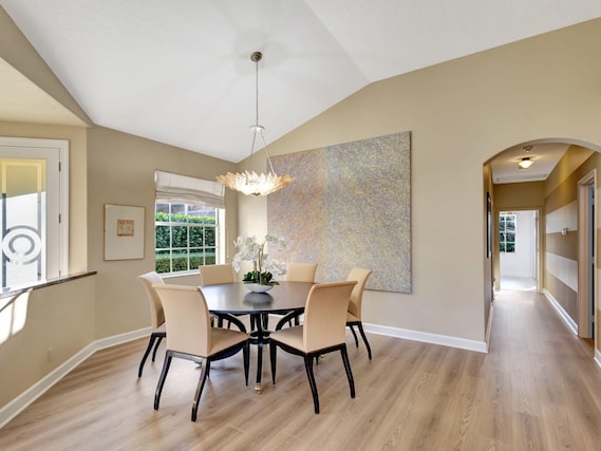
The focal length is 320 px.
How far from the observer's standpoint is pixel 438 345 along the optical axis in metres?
3.76

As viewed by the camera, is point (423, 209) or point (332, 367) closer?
point (332, 367)

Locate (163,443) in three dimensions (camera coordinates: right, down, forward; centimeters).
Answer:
(-87, 138, 201)

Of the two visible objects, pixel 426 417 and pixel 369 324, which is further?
pixel 369 324

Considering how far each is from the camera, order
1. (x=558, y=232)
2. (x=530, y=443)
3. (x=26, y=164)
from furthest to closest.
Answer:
(x=558, y=232) > (x=26, y=164) > (x=530, y=443)

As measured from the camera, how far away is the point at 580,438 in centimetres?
204

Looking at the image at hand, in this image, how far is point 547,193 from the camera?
272 inches

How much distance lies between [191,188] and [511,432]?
15.2 ft

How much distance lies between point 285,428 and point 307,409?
0.28m

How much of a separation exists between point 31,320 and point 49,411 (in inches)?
28.9

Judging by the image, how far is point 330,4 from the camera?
2998 mm

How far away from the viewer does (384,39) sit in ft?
11.3

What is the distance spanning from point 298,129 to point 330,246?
1953mm

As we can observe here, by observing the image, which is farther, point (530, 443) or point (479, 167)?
point (479, 167)

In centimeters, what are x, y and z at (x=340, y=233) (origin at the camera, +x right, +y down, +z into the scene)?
(58, 12, 455)

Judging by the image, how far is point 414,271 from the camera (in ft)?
13.1

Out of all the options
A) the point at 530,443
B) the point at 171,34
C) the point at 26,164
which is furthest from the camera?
the point at 26,164

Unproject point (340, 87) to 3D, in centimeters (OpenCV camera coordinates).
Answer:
(55, -190, 433)

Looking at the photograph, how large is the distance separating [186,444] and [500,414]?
221cm

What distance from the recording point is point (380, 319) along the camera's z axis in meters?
4.24

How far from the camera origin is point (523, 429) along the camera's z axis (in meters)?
2.14

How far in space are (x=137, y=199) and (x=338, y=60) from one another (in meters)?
3.11

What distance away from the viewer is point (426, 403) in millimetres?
2470
